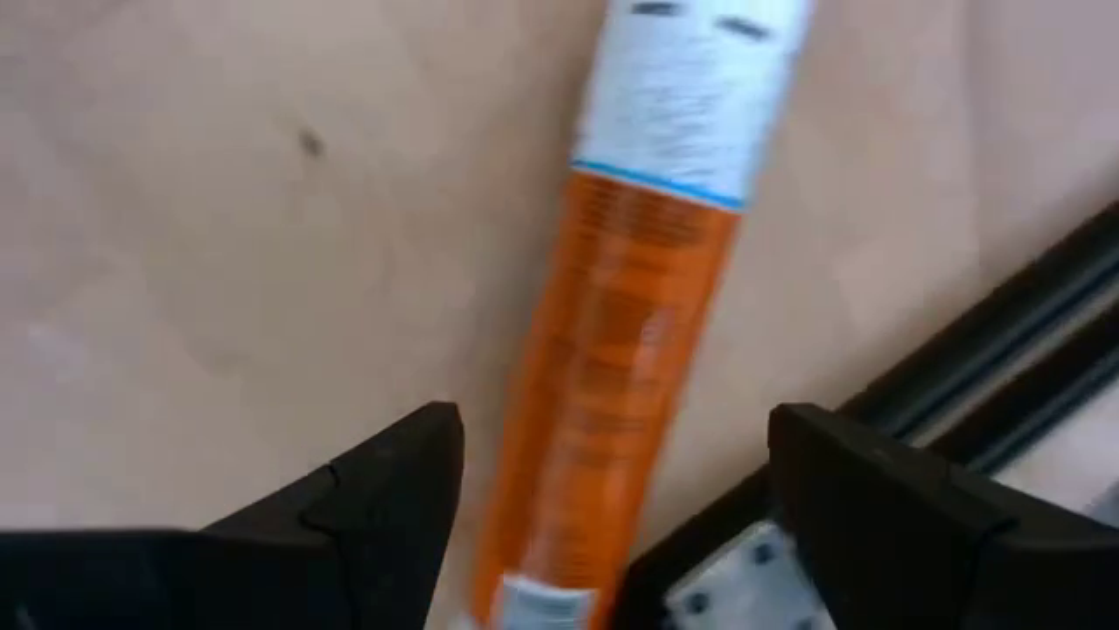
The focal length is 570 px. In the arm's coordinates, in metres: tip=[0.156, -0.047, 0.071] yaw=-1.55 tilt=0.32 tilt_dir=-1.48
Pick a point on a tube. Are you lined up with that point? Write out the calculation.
Tube: at (632, 333)
Spot straight below the gripper: (543, 325)
Error right in the picture: about 0.020 m
Error up in the picture: about 0.001 m
Picture right, in the arm's axes = (cos(yaw), sin(yaw)) = (cos(-1.55), sin(-1.55)) = (0.021, -1.000)
Picture up, in the arm's axes = (-sin(yaw), cos(yaw)) = (1.000, 0.021)
Move = error right * picture right + error up * picture up = 0.020 * (0.021, -1.000) + 0.001 * (1.000, 0.021) = (0.001, -0.020) m
Goal = tip + move = (0.156, -0.047) + (0.001, -0.020) = (0.157, -0.067) m
Length of the move = sqrt(0.001^2 + (-0.020)^2) = 0.02002 m
Lined up (within 0.02 m)? 0.02002 >= 0.02, so no
